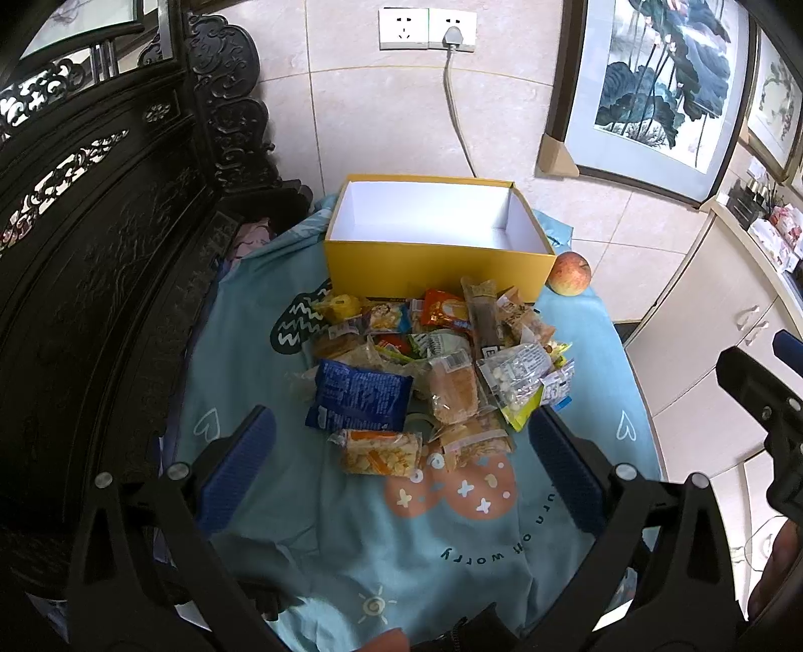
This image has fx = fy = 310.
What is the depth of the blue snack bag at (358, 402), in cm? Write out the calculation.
Physical size ~ 10.7 cm
Endpoints: (315, 393), (406, 412)
Size in the image = sqrt((406 - 315)**2 + (412 - 393)**2) = 93 px
Depth = focal length * physical size / size in the image = 310 * 10.7 / 93 = 35.7 cm
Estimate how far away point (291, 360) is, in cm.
42.3
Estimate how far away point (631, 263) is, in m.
0.820
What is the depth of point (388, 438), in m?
0.309
